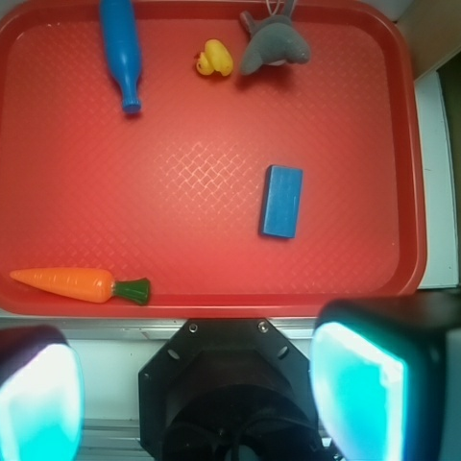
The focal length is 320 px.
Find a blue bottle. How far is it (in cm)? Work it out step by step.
Pixel: (121, 49)
Endpoints: (107, 58), (140, 53)
Apparent size = sqrt((140 - 107)**2 + (58 - 53)**2) = 33 px
Real size ~ 3.0 cm
Depth = focal length * real size / apparent size = 320 * 3.0 / 33 = 29.1 cm
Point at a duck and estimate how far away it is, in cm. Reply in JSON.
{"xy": [215, 60], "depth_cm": 27.6}
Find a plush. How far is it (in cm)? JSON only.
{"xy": [275, 43], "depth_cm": 25.4}
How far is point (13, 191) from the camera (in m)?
0.286
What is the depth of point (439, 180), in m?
0.301
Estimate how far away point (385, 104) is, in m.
0.300
